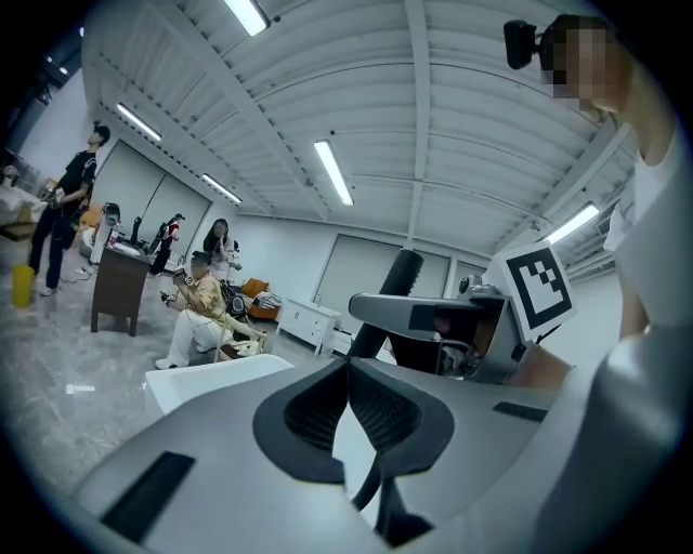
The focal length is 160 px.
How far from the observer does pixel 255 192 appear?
3.727 meters

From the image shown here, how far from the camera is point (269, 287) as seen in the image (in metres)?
3.978

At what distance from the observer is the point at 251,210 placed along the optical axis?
449.5cm

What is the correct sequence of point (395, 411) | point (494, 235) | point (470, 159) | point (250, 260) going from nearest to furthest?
point (395, 411), point (470, 159), point (494, 235), point (250, 260)

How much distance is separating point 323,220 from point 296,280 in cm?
159.6

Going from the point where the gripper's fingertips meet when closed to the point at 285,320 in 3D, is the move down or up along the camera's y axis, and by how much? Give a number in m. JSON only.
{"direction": "down", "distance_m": 0.801}

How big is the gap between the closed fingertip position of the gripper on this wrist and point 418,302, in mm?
61

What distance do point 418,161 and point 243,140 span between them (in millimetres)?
2770

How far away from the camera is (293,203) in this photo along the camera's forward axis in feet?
12.648

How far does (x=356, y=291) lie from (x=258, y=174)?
334.4 cm

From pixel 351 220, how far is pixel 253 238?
305.6cm

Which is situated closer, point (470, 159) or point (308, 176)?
point (470, 159)

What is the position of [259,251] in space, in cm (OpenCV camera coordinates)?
(-246.6, -75.3, 432.8)

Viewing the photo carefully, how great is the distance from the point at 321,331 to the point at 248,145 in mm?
3557

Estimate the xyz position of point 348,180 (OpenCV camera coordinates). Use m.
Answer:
(0.040, -1.617, 2.464)

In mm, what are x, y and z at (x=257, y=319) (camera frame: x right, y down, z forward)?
(-1990, 946, 3362)

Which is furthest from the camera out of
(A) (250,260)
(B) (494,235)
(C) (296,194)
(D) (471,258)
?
(A) (250,260)

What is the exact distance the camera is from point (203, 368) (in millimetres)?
514

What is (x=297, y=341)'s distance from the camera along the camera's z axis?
9.964 feet

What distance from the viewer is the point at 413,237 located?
10.436ft

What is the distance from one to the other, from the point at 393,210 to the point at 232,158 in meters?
3.447

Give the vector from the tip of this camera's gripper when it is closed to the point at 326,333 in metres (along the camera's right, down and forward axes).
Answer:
(-0.363, 0.984, 2.809)

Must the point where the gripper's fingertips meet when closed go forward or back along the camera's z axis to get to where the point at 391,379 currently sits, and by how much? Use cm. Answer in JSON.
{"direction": "back", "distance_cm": 3.2}

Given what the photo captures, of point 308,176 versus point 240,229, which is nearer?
point 308,176

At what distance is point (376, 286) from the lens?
3.383 metres

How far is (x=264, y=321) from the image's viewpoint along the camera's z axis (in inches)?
136.14

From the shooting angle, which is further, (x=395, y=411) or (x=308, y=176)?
(x=308, y=176)
